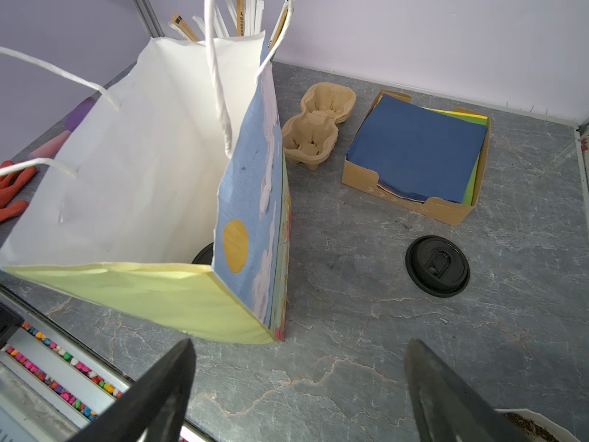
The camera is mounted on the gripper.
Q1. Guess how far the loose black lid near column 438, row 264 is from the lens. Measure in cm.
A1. 36.5 centimeters

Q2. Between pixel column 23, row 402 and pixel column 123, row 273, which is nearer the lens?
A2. pixel column 123, row 273

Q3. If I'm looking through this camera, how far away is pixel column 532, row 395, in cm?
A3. 29.9 centimeters

